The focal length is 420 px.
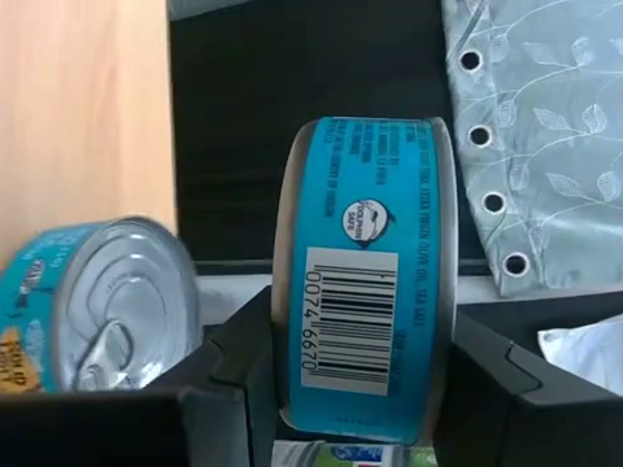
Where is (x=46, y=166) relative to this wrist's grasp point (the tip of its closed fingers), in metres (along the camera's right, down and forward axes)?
(-0.114, -0.045, 0.053)

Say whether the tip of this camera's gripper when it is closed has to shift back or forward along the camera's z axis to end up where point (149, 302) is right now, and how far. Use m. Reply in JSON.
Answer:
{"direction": "forward", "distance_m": 0.056}

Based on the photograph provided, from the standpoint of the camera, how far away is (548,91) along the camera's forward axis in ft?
3.029

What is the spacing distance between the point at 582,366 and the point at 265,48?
3.663ft

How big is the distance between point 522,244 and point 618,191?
221 millimetres

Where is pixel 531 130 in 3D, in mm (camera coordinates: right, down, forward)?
(487, -228, 926)

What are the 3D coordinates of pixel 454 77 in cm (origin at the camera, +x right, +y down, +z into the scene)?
(33.2, -36.2, 97.0)

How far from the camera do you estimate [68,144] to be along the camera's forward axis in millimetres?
174

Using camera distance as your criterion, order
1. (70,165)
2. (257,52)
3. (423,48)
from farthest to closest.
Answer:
(257,52) > (423,48) > (70,165)

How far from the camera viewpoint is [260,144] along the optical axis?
3.772 ft

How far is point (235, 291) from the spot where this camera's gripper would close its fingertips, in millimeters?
1004

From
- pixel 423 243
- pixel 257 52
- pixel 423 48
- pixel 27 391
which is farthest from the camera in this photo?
pixel 257 52

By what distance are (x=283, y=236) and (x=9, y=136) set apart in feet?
0.418

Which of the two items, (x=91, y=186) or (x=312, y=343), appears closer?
(x=312, y=343)

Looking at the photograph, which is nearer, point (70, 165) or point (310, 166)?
point (310, 166)

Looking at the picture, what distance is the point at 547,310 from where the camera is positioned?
3.015 feet

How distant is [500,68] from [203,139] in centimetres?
78.5

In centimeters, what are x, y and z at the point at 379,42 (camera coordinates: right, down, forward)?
(16.9, -47.7, 104.2)

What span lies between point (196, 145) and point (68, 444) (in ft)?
4.052

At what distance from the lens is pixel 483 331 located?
8.2 cm

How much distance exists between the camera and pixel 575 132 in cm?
90.6

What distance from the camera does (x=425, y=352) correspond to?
0.252 ft

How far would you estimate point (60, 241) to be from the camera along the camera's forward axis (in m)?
0.145

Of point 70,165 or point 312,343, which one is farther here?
point 70,165

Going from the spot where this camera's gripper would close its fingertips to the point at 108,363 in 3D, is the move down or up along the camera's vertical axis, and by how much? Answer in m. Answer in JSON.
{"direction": "down", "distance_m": 0.024}

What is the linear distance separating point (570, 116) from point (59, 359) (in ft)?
3.465

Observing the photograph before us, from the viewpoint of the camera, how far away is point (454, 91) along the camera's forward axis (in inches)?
38.20
